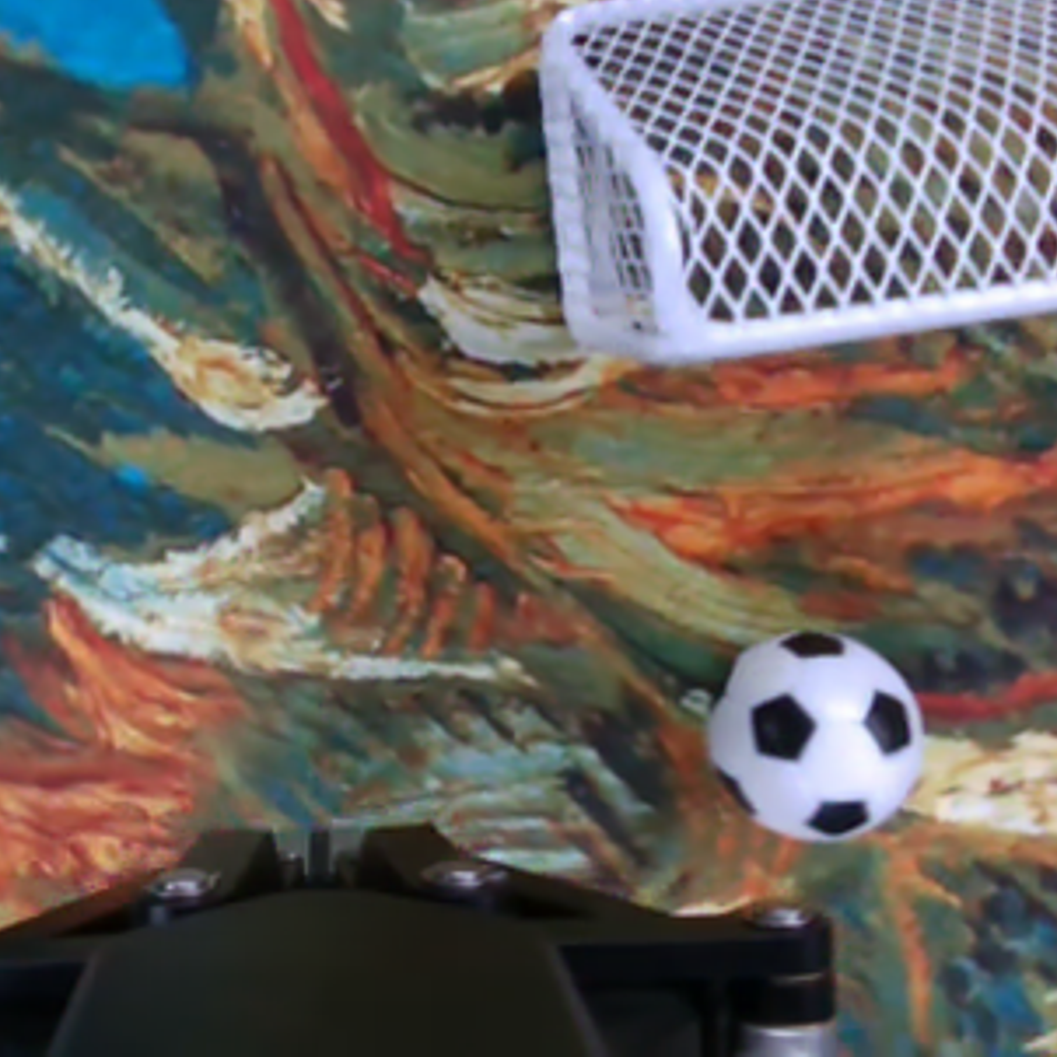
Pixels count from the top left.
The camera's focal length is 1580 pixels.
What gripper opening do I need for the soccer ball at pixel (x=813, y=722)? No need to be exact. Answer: 3 cm
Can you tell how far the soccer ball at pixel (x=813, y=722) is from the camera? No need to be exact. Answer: 26 cm
